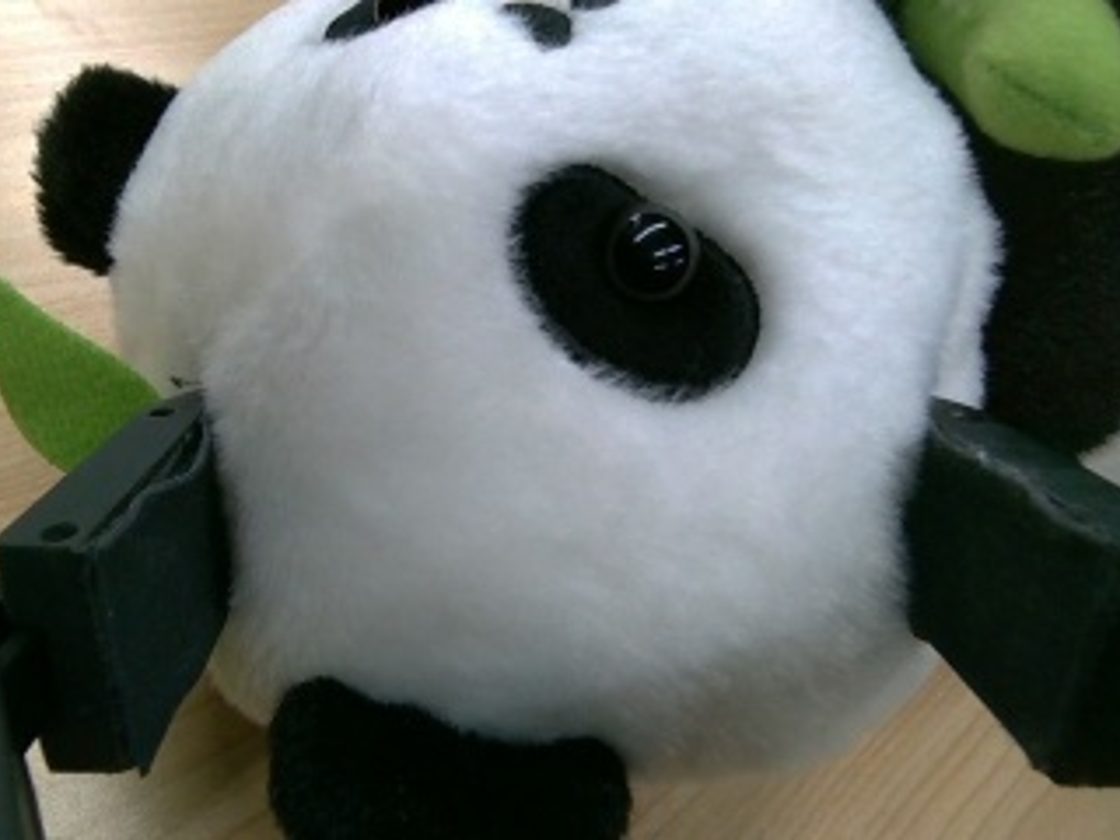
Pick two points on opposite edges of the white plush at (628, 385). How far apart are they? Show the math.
Physical size ≈ 8.6 cm
Edge pixels: (204, 385), (978, 385)
Size in pixels = 978 − 204 = 774 px
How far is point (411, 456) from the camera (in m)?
0.07
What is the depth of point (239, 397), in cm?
8.1
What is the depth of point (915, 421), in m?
0.07
